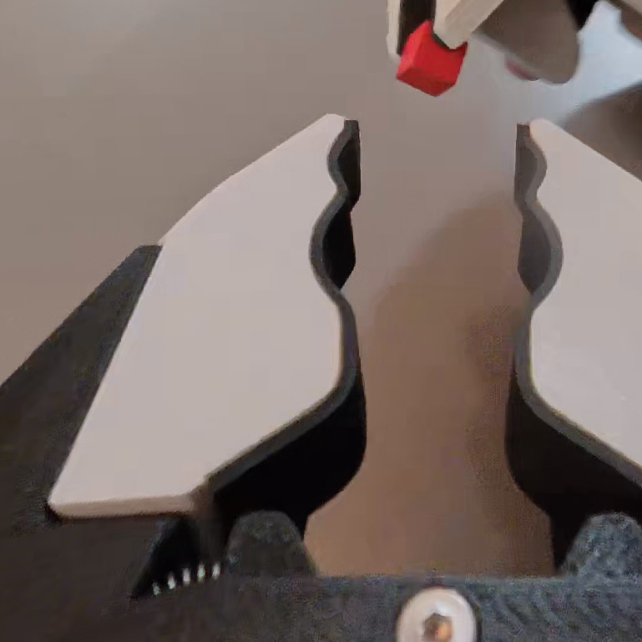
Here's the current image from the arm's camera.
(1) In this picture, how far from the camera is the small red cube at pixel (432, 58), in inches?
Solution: 4.8 in
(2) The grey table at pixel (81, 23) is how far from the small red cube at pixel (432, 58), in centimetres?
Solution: 26.9 cm
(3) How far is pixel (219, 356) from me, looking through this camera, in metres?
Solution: 0.084 m
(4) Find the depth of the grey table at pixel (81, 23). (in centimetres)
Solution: 33.2 cm
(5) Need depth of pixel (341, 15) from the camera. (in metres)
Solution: 0.287 m
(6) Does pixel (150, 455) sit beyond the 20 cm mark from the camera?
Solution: no
